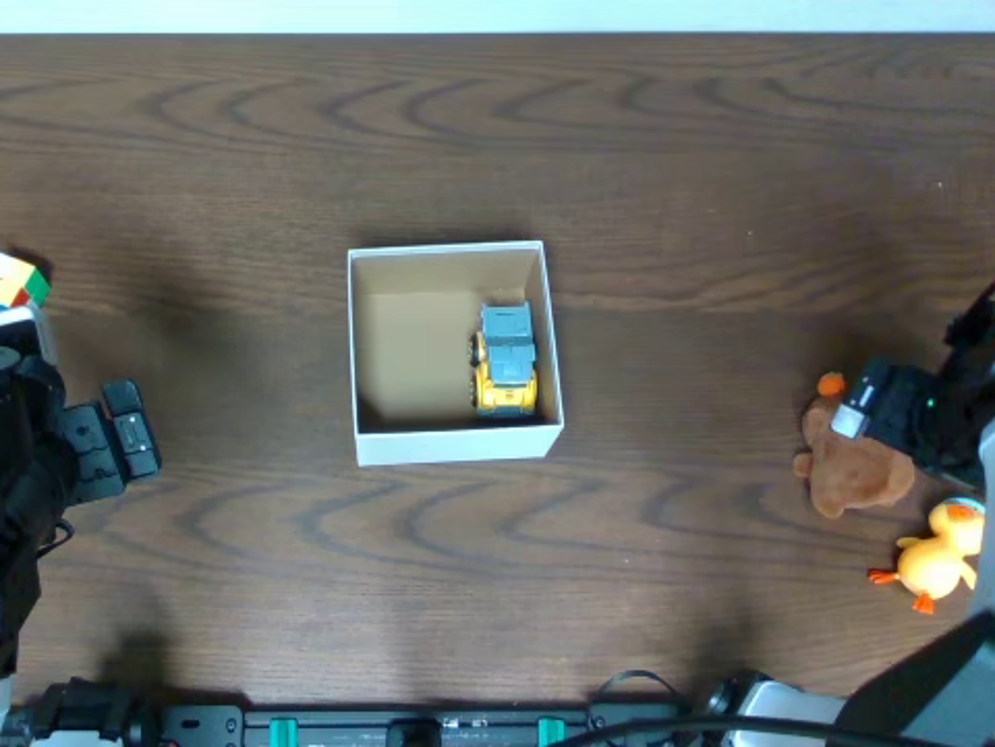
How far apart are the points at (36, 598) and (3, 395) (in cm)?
10.5
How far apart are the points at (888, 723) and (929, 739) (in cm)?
2.2
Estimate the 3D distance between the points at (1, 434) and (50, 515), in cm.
7.5
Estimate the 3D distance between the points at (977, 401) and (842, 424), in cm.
17.0
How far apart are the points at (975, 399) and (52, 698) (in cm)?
66.2
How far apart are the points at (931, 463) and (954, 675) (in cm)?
34.6
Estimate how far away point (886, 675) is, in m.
0.48
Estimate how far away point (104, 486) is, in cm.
60.3
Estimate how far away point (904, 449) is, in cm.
71.7
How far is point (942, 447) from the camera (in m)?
0.68
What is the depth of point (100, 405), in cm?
59.3
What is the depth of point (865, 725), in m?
0.47
